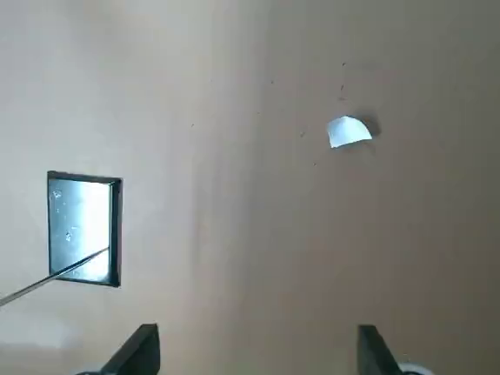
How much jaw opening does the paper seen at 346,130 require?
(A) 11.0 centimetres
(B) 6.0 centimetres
(B) 6.0 centimetres
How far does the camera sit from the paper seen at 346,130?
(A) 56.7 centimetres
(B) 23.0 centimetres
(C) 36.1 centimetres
(A) 56.7 centimetres
